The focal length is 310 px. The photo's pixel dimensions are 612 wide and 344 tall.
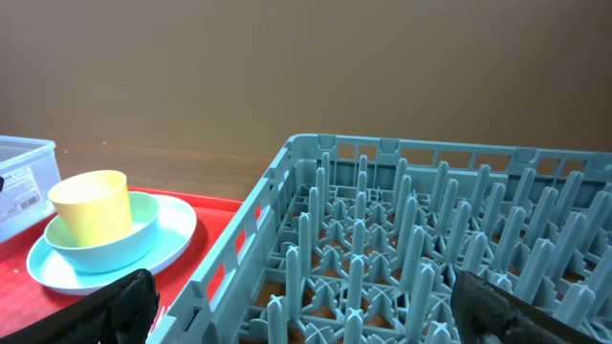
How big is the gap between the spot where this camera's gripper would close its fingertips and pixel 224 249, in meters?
0.161

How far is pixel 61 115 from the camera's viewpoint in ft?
2.401

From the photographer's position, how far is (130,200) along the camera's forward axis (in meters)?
0.391

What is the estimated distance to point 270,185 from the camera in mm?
371

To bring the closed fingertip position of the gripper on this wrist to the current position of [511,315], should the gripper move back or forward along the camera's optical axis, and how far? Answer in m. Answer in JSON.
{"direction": "back", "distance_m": 0.027}

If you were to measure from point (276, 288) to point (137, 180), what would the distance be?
0.377 m

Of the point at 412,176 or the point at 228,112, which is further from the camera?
the point at 228,112

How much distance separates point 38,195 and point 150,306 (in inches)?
18.02

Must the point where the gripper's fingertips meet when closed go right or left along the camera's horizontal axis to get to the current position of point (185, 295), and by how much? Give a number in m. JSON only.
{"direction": "left", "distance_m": 0.076}

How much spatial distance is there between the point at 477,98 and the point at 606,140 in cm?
22.7

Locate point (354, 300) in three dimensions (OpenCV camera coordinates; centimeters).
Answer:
(4.3, 11.0, 26.3)

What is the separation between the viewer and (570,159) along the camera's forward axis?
1.405 ft

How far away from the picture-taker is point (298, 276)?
26.3cm

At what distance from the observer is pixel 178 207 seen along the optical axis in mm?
442

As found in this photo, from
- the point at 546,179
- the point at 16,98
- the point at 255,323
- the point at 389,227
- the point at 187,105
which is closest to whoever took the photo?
the point at 255,323

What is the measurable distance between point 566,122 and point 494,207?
294mm

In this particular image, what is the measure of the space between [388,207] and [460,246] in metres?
0.127

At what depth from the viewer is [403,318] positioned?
28.5cm

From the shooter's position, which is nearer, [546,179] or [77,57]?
[546,179]

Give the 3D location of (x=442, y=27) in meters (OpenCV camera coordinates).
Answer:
(0.227, -0.234, 0.501)

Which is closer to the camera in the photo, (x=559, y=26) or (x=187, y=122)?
(x=559, y=26)

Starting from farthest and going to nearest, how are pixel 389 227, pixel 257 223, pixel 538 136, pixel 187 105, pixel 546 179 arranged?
pixel 187 105 → pixel 538 136 → pixel 546 179 → pixel 389 227 → pixel 257 223

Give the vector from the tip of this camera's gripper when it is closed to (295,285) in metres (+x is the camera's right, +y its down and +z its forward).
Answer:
(-0.007, 0.063, 0.170)

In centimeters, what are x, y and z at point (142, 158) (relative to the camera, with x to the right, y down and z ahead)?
(-34.2, -2.7, 65.9)

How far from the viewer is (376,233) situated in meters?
0.375

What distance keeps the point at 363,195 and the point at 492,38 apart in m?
0.340

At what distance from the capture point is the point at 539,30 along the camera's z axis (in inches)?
18.79
